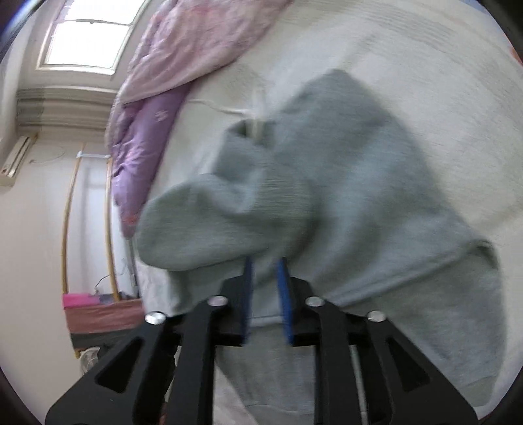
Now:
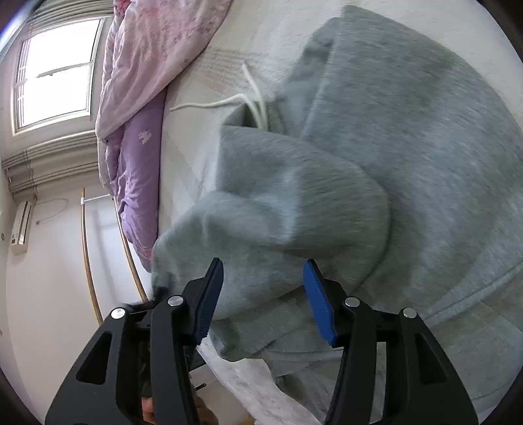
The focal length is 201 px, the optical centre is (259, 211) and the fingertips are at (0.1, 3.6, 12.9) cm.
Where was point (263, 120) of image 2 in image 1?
[258, 134]
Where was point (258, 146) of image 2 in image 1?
[243, 150]
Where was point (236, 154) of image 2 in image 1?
[229, 152]
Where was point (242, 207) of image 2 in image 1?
[223, 186]
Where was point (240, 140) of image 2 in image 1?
[234, 143]
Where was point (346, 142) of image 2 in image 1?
[298, 162]
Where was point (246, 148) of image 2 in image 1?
[236, 150]
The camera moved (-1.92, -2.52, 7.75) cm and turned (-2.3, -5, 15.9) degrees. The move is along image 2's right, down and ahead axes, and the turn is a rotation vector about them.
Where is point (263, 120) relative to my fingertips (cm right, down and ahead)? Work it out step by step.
Same point in image 1: (258, 134)
Lens distortion: too large to triangulate
Depth by eye ≈ 19.1 cm
Right of the camera ≈ 0.3 cm
Down from the camera ≈ -9.4 cm
Offset = (right, down, depth) - fingertips = (0.3, -9.4, 19.1) - (0.1, 3.6, 12.9) = (0.2, -13.0, 6.2) cm
Would closing now pinch that exact spot? no
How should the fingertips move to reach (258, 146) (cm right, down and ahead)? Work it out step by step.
Same point in image 1: (243, 150)
Lens distortion: too large to triangulate
Depth by eye ≈ 14.0 cm
Right of the camera ≈ -0.1 cm
Down from the camera ≈ -4.7 cm
Offset = (right, down, depth) - fingertips = (-0.1, -4.7, 14.0) - (0.1, 3.6, 12.9) = (-0.2, -8.3, 1.1) cm
Would closing now pinch that exact spot? no
